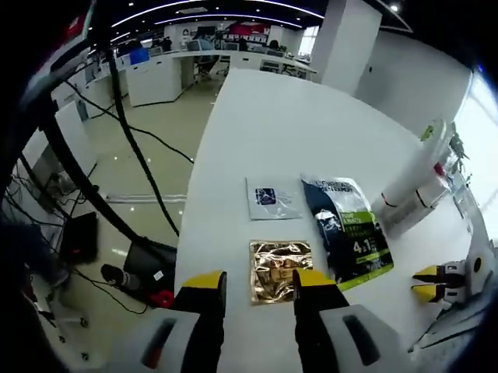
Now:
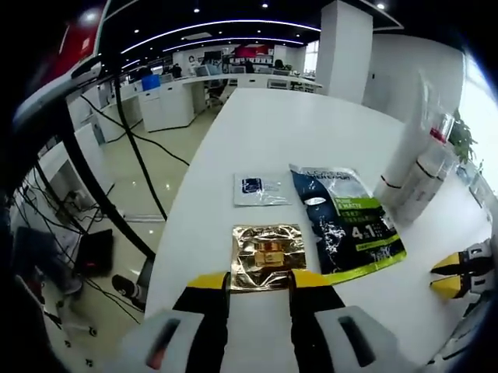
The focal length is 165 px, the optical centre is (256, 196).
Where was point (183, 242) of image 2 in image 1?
[203, 261]
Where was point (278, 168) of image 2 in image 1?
[288, 175]
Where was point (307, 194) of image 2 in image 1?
[317, 207]
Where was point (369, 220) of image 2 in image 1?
[367, 234]
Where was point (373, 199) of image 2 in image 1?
[370, 213]
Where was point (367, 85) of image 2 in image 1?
[363, 76]
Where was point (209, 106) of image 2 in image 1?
[197, 82]
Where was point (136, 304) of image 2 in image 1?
[125, 291]
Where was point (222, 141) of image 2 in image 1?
[227, 137]
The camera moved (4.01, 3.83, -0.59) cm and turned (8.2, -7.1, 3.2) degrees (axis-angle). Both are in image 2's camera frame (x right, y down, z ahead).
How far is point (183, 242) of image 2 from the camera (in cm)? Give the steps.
In image 1: (203, 261)
Lens distortion: too large to triangulate
Estimated depth ≈ 13.7 cm
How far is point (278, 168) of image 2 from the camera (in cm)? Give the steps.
In image 1: (288, 175)
Lens distortion: small
Corrected for the turn = (288, 175) rotated by (-8.2, 7.1, -3.2) degrees = (309, 196)
Disparity in x = 309 − 278 = 31 px
Pixels from centre = 309 − 256 = 53 px
Depth = (focal length × move right − pixels from centre × move ahead) ÷ disparity = (165 × 4.01 − 53 × (-0.59)) ÷ 31 = (661.65 − (-31.27)) ÷ 31 = 692.92 ÷ 31 = 22.4 cm
